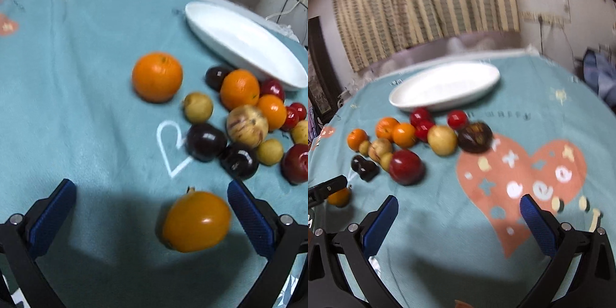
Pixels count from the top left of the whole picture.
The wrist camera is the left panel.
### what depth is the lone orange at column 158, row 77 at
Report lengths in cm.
Around 14.8 centimeters

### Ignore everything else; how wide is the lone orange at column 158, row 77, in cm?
Around 4.4 centimeters

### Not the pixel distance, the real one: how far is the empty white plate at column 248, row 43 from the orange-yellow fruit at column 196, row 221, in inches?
Around 14.0 inches

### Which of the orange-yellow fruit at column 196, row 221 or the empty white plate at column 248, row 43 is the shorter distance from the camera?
The orange-yellow fruit

